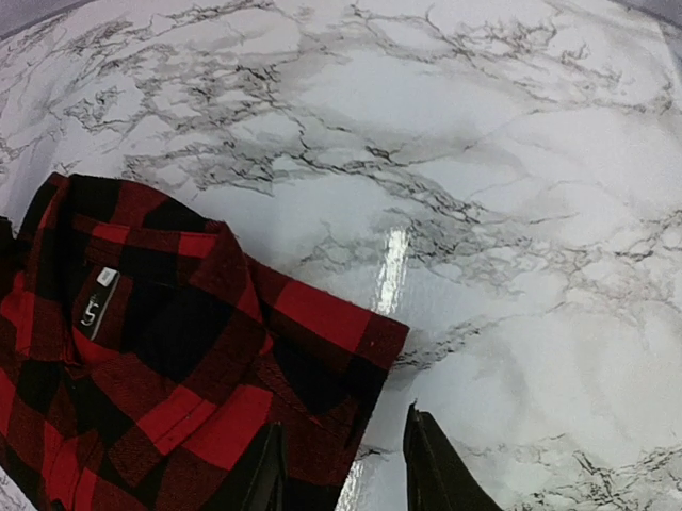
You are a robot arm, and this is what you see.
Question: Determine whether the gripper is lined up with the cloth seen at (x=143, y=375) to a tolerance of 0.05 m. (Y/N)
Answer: N

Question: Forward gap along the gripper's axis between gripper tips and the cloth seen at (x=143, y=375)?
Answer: around 0.037 m

